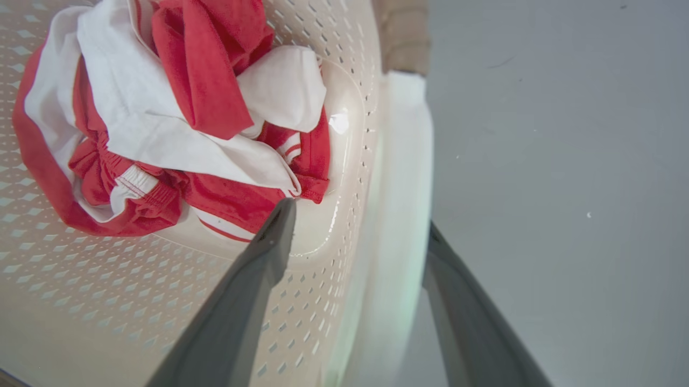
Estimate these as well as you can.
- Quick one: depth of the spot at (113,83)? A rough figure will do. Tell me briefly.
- The camera sees the spot at (113,83) at a depth of 18 cm.
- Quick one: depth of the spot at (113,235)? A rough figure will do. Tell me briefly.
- The camera sees the spot at (113,235) at a depth of 24 cm.
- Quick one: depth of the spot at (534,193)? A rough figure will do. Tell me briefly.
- The camera sees the spot at (534,193) at a depth of 21 cm.
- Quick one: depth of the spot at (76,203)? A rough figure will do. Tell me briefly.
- The camera sees the spot at (76,203) at a depth of 22 cm.
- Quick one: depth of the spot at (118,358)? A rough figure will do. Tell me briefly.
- The camera sees the spot at (118,358) at a depth of 16 cm.
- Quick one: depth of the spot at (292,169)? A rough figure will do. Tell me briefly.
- The camera sees the spot at (292,169) at a depth of 23 cm.
